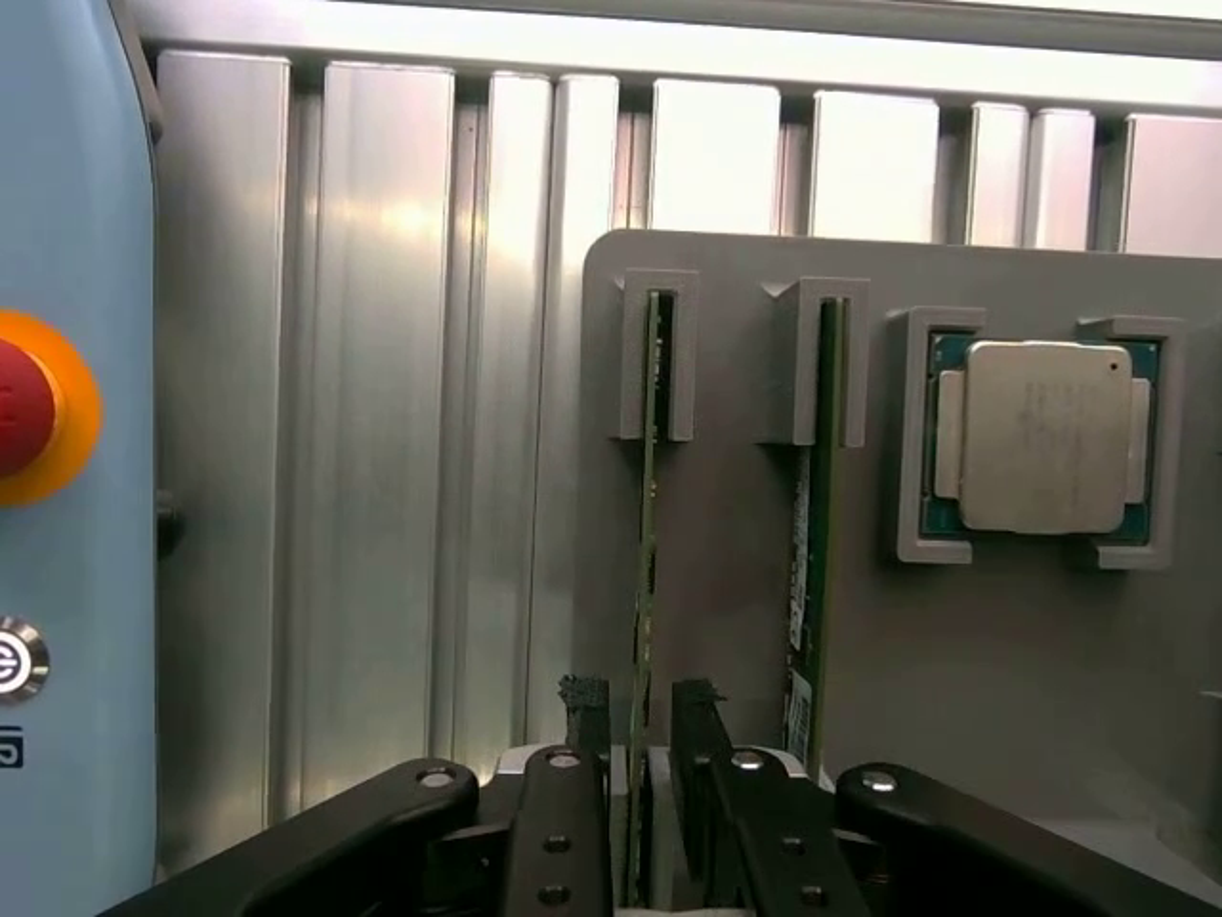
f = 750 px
Before I do anything, I need to know how wide the square silver processor chip is. [cm] Answer in a sentence.
The width of the square silver processor chip is 3.8 centimetres.
